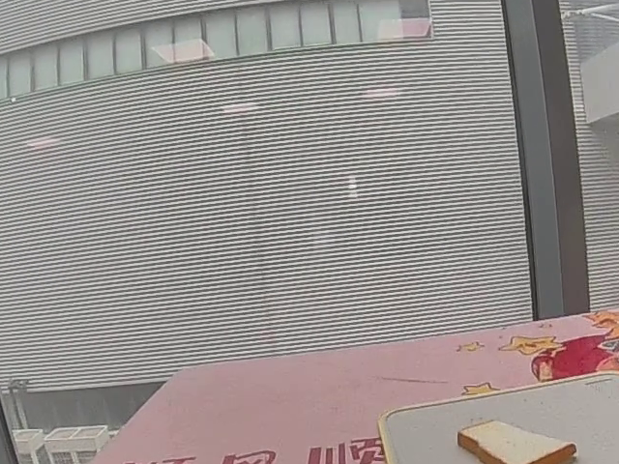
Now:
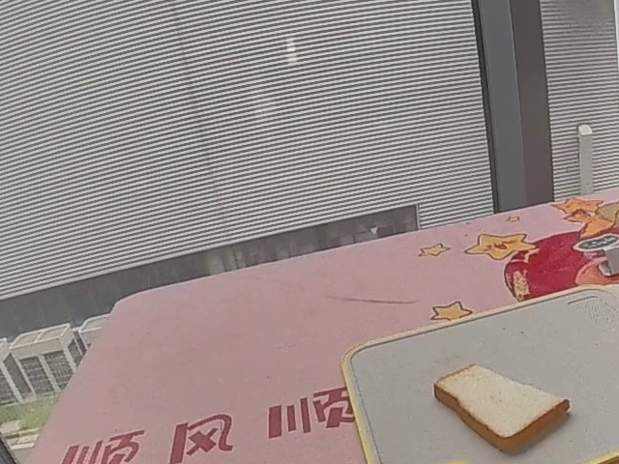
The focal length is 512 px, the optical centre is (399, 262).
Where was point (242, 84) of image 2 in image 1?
[307, 200]
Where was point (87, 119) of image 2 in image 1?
[166, 216]
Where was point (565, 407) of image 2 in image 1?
[572, 450]
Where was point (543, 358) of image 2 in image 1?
[556, 417]
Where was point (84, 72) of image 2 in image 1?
[169, 174]
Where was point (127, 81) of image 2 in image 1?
[206, 187]
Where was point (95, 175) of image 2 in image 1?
[166, 267]
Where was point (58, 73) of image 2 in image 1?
[146, 173]
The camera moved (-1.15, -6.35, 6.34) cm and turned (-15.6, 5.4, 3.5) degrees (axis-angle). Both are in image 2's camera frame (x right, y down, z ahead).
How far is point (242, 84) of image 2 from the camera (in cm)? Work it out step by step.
Match in image 1: (307, 200)
Lens distortion: too large to triangulate
Estimated depth ≈ 93.7 cm
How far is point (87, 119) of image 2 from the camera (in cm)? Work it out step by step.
Match in image 1: (166, 216)
Lens distortion: too large to triangulate
Estimated depth ≈ 88.9 cm
